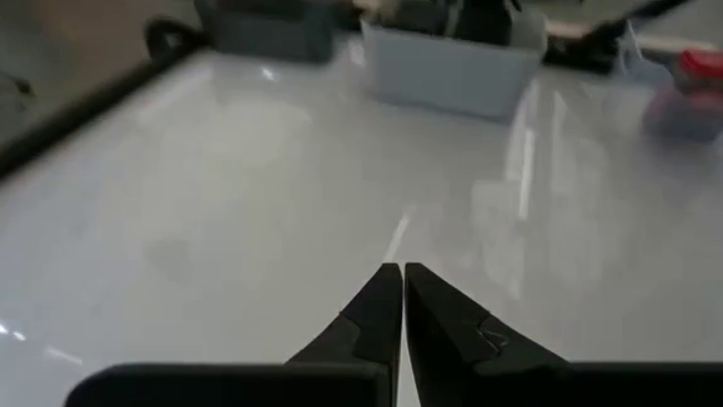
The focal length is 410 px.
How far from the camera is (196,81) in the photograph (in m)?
0.499

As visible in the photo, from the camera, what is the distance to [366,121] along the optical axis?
0.442 meters

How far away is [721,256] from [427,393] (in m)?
0.361

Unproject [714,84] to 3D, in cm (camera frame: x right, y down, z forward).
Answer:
(33.2, -11.2, 37.4)

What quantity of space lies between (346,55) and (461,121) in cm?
20.5

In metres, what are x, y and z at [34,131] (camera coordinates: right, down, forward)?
(-0.317, -0.070, 0.392)

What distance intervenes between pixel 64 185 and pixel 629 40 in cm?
59.4

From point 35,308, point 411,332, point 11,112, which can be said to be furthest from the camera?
point 11,112

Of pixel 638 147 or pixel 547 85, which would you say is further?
pixel 547 85

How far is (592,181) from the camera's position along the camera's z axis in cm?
37.8

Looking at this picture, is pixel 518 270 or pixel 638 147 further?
pixel 638 147

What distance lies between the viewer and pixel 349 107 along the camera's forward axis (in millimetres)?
463

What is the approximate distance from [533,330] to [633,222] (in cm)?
15.5

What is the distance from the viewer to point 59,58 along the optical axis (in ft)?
7.892

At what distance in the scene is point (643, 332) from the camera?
26.7 cm

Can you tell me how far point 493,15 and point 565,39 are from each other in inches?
6.42

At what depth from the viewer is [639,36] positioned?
0.485 metres

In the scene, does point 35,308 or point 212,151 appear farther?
point 212,151

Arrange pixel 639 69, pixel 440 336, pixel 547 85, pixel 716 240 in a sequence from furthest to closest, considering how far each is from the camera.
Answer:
pixel 547 85 → pixel 639 69 → pixel 716 240 → pixel 440 336

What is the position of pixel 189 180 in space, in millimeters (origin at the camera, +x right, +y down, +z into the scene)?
(-157, -21, 370)

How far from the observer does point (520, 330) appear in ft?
0.877

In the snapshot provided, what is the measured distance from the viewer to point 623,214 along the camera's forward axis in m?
0.348
